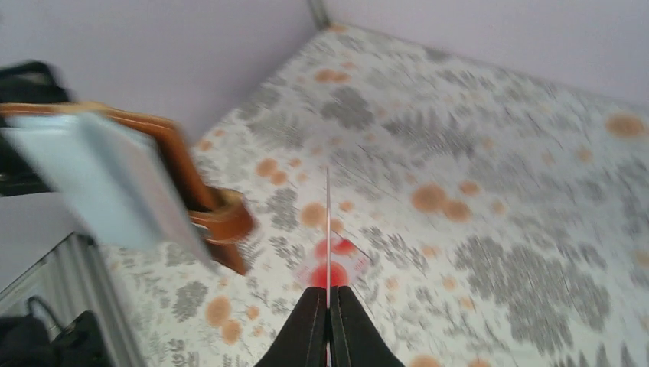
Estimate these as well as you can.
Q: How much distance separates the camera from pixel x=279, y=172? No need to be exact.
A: Approx. 58 centimeters.
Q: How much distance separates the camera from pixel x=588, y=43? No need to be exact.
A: Approx. 42 centimeters.
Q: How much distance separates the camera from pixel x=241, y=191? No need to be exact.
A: Approx. 58 centimeters.
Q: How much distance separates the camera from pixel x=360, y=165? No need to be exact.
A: Approx. 53 centimeters.
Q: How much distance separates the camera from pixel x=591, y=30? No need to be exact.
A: Approx. 40 centimeters.
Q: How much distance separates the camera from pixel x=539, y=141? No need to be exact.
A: Approx. 45 centimeters.
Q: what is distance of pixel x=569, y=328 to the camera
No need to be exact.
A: Approx. 33 centimeters.
